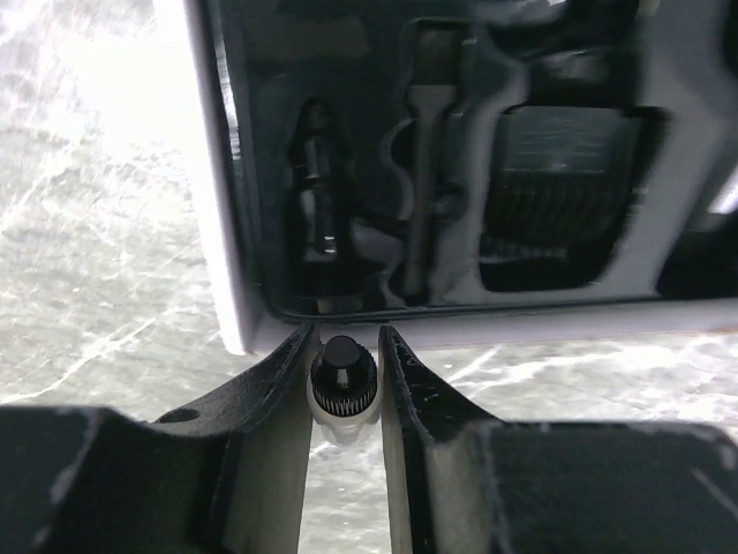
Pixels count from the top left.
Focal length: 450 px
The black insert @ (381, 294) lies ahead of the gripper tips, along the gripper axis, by 15 mm.
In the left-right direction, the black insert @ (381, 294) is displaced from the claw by 10 mm right.
